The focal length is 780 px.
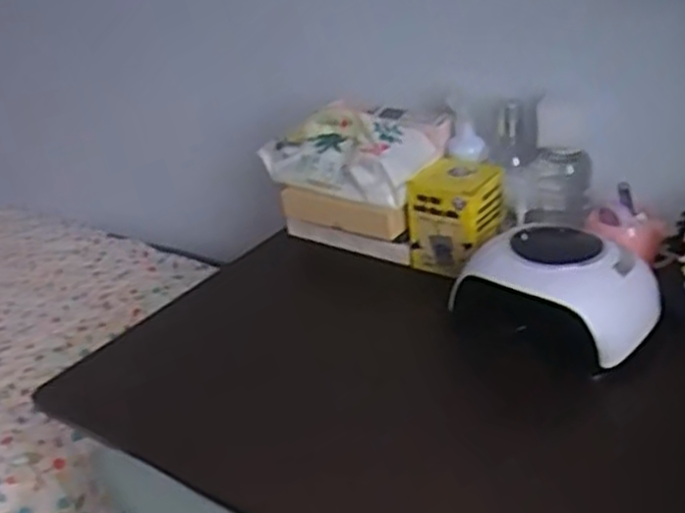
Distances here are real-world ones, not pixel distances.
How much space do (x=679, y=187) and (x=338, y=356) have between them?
47.5cm

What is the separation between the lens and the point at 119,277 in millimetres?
1524

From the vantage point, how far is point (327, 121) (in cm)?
105.6

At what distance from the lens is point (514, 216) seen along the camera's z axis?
3.319 feet

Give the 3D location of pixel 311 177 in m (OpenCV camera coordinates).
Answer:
(-0.044, -0.110, 1.094)

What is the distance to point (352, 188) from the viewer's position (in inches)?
40.68

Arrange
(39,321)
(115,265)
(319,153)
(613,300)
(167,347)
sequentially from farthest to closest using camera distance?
(115,265), (39,321), (319,153), (167,347), (613,300)

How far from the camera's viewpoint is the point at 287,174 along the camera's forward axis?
111.3cm

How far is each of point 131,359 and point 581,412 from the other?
1.747 ft

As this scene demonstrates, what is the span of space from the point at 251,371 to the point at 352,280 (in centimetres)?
17.3

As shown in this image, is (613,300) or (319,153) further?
(319,153)

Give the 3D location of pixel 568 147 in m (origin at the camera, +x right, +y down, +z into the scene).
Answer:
(0.284, -0.136, 0.977)

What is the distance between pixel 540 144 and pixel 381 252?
257 mm

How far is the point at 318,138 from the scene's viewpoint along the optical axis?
1.070 metres

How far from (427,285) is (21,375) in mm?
700

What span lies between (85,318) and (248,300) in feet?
1.634

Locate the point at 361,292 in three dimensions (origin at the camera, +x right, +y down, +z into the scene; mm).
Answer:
(24, 46, 998)

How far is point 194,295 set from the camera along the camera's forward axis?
1033mm

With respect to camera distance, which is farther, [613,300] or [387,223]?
[387,223]

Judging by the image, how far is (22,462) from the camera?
1059mm

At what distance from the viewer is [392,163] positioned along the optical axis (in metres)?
0.997

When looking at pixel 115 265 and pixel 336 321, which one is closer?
pixel 336 321

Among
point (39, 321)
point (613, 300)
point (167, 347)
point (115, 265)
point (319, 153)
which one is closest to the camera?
point (613, 300)
